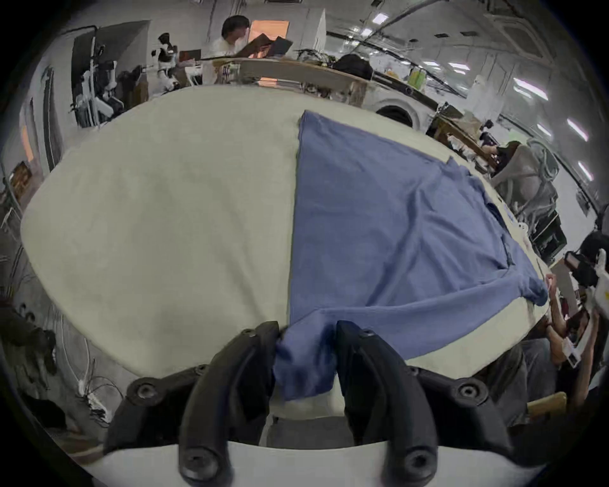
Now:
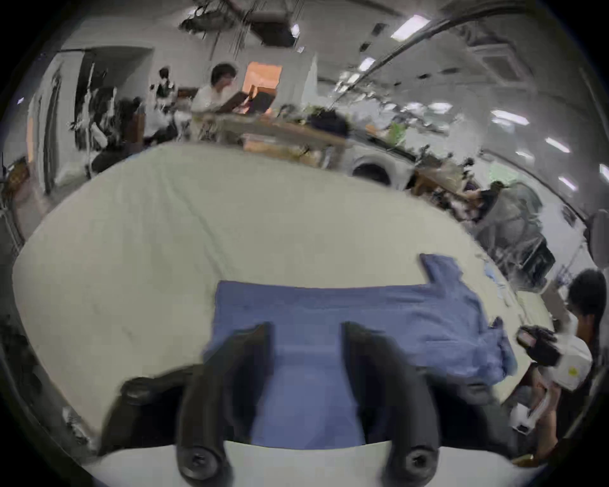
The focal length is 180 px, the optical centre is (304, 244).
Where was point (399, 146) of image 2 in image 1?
[421, 92]
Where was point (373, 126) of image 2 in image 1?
[394, 72]
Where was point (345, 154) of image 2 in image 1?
[368, 95]
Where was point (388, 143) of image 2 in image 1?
[411, 87]
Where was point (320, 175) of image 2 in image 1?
[349, 106]
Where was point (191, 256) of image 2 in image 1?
[251, 127]
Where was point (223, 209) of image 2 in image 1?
[271, 108]
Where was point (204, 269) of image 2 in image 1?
[269, 133]
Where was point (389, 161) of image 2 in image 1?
[411, 105]
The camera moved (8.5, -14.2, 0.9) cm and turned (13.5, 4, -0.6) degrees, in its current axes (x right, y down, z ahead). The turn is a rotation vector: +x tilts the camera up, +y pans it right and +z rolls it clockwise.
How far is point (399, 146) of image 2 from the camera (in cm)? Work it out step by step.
Match in image 1: (421, 92)
Lens distortion: too large to triangulate
Depth by eye ~ 110.2 cm
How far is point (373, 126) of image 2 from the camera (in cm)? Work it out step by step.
Match in image 1: (394, 72)
Lens distortion: too large to triangulate
Depth by eye ~ 121.9 cm
